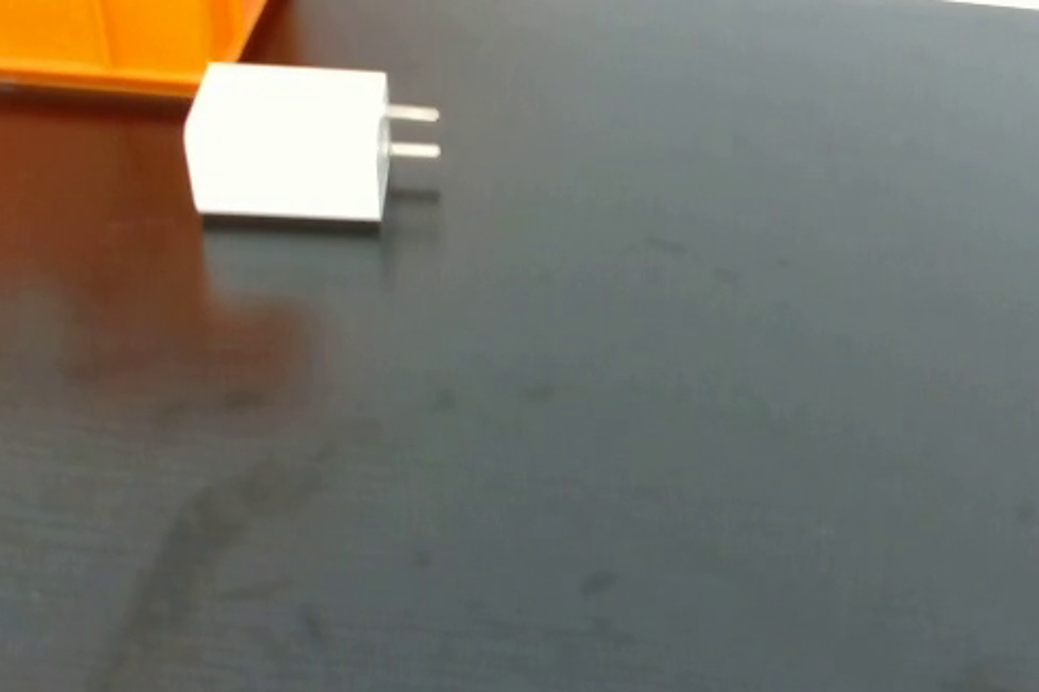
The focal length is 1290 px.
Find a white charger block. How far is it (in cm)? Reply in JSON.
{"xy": [288, 141], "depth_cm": 36.4}
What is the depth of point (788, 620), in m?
0.290
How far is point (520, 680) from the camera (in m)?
0.269
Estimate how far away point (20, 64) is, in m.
0.414
